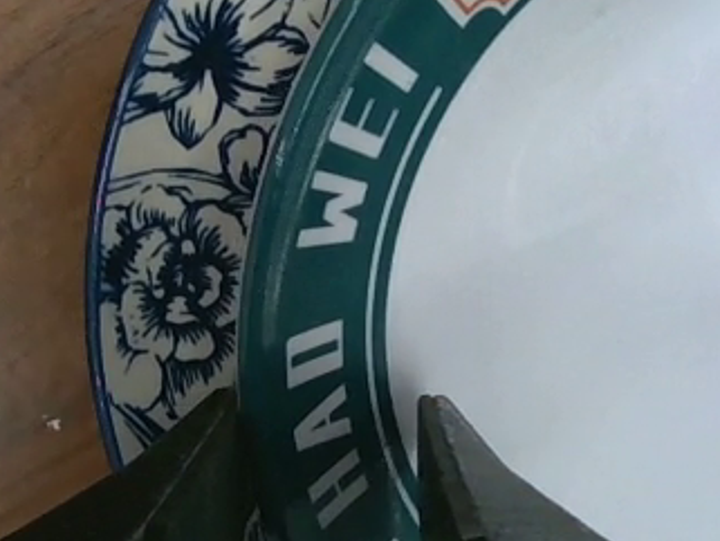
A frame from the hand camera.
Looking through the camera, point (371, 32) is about 122 mm away.
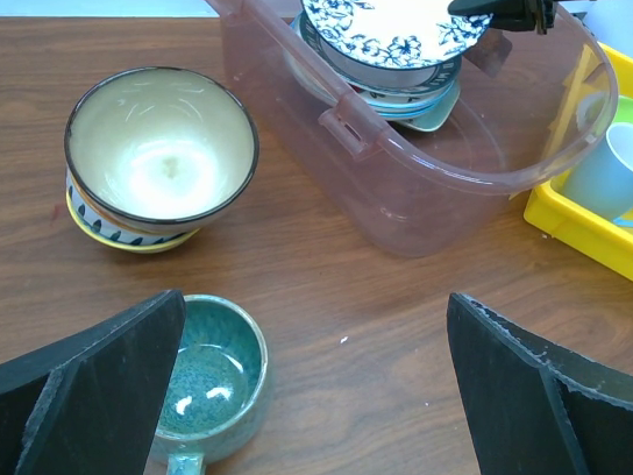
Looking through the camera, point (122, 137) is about 345 mm away.
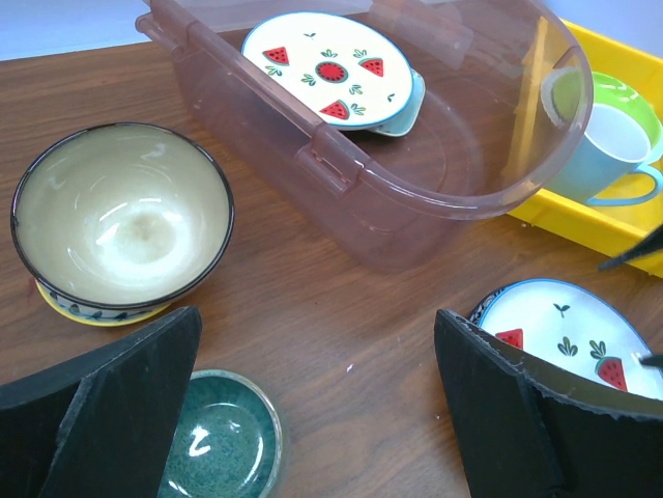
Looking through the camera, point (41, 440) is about 68 mm away.
